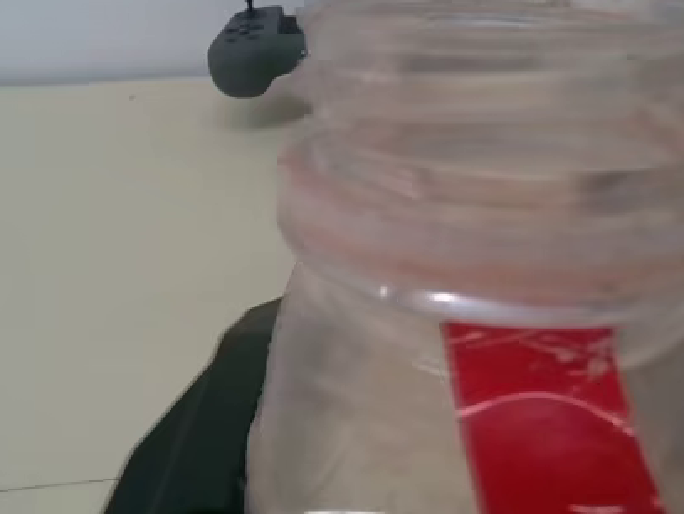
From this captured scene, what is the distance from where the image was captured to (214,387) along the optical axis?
7.1 cm

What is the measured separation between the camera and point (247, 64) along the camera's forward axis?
1.327 ft

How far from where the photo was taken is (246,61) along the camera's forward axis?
0.404 metres

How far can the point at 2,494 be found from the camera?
218 mm

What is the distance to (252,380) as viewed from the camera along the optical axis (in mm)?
72
